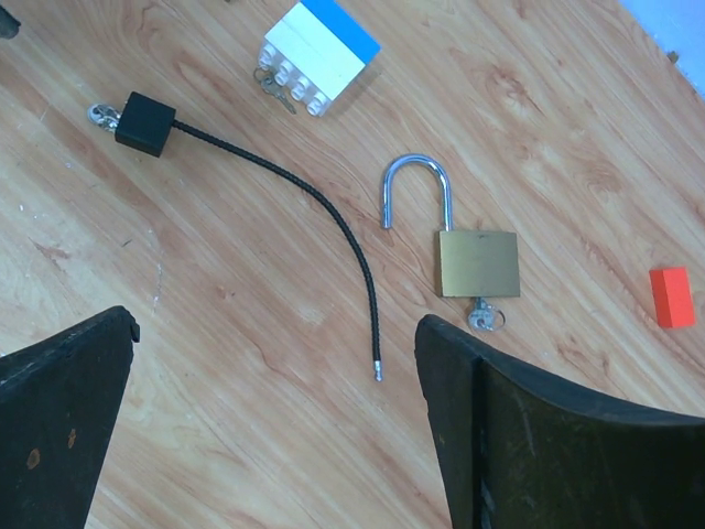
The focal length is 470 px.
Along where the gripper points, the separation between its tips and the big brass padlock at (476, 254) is 15.3 centimeters.
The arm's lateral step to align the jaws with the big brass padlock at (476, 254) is 14.6 centimeters right.
